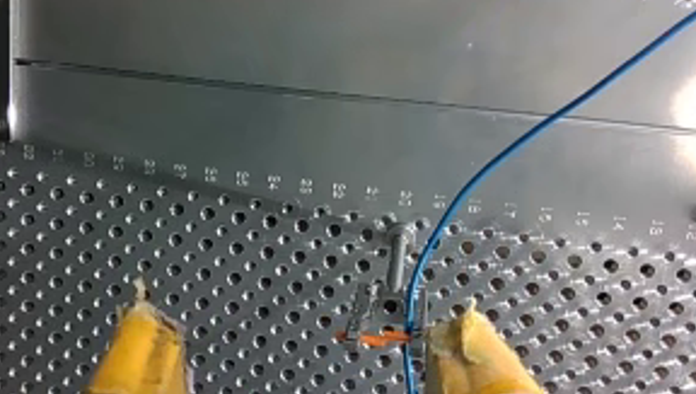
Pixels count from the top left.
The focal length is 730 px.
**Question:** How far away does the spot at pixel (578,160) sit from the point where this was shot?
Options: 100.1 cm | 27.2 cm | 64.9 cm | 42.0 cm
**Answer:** 42.0 cm

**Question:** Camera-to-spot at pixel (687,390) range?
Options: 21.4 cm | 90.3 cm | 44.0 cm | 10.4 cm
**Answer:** 44.0 cm

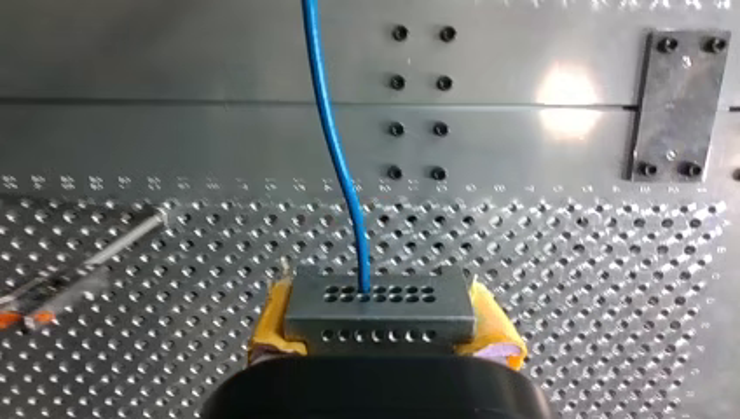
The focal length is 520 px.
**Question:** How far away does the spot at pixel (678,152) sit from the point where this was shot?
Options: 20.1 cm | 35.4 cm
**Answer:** 35.4 cm

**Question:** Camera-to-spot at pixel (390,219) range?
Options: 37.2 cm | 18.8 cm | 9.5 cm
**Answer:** 37.2 cm

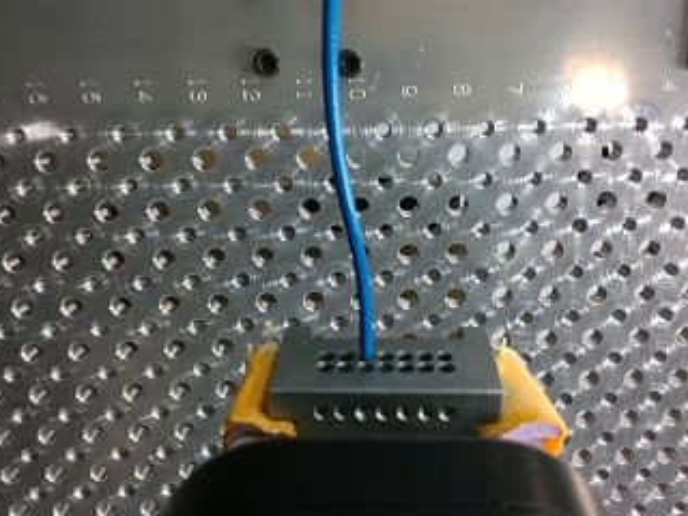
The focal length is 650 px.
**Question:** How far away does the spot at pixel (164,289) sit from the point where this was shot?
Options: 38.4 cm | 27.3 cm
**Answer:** 27.3 cm

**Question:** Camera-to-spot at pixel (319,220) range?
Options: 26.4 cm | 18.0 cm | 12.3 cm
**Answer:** 26.4 cm

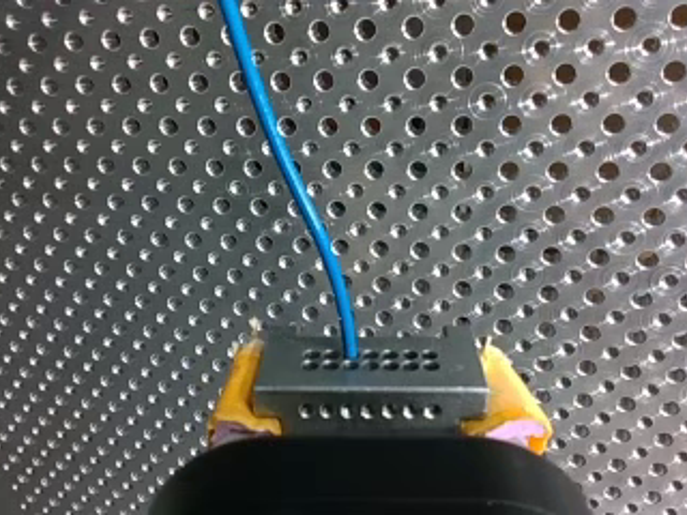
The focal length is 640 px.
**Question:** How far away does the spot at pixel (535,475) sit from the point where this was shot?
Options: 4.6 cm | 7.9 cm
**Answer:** 7.9 cm

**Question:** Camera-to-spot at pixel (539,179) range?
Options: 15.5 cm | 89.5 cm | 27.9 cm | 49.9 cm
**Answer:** 27.9 cm

